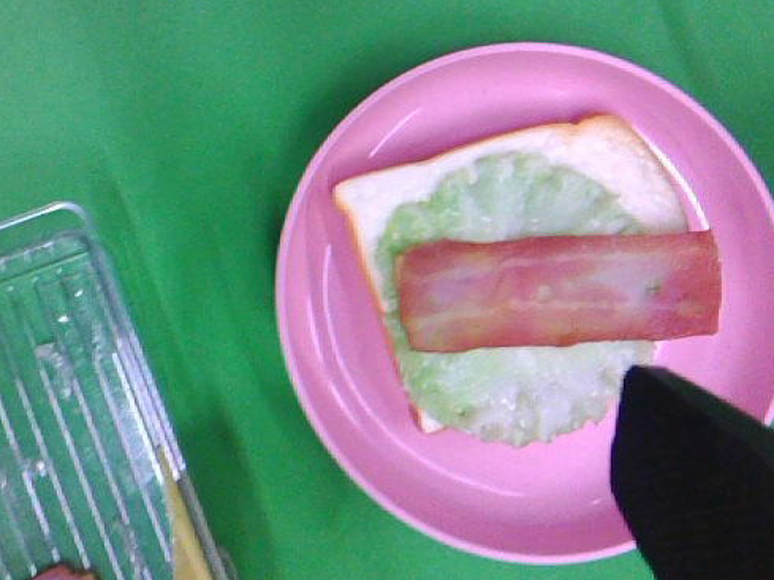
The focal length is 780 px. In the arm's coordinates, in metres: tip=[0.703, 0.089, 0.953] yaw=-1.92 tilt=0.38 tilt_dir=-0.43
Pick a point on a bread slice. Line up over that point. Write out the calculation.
Bread slice: at (599, 148)
Going straight down, the gripper lands at: (273, 305)
Offset right in the picture: about 0.134 m
Offset up in the picture: about 0.066 m
Picture right, in the arm's axes = (cos(yaw), sin(yaw)) = (cos(-1.92), sin(-1.92)) = (-0.342, -0.940)
Picture up, in the arm's axes = (-sin(yaw), cos(yaw)) = (0.940, -0.342)
Move = offset right * picture right + offset up * picture up = 0.134 * (-0.342, -0.940) + 0.066 * (0.940, -0.342) = (0.016, -0.149) m
New position = tip + move = (0.703, 0.089) + (0.016, -0.149) = (0.719, -0.060) m
Length of the move = sqrt(0.016^2 + (-0.149)^2) = 0.150 m
Lined up already (within 0.02 m)? 0.150 >= 0.02, so no
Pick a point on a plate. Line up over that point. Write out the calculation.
Plate: at (535, 504)
Going straight down, the gripper lands at: (273, 305)
Offset right in the picture: about 0.111 m
Offset up in the picture: about -0.083 m
Picture right, in the arm's axes = (cos(yaw), sin(yaw)) = (cos(-1.92), sin(-1.92)) = (-0.342, -0.940)
Picture up, in the arm's axes = (-sin(yaw), cos(yaw)) = (0.940, -0.342)
Move = offset right * picture right + offset up * picture up = 0.111 * (-0.342, -0.940) + (-0.083) * (0.940, -0.342) = (-0.116, -0.076) m
New position = tip + move = (0.703, 0.089) + (-0.116, -0.076) = (0.587, 0.013) m
Length of the move = sqrt((-0.116)^2 + (-0.076)^2) = 0.139 m
Lined up already (within 0.02 m)? 0.139 >= 0.02, so no
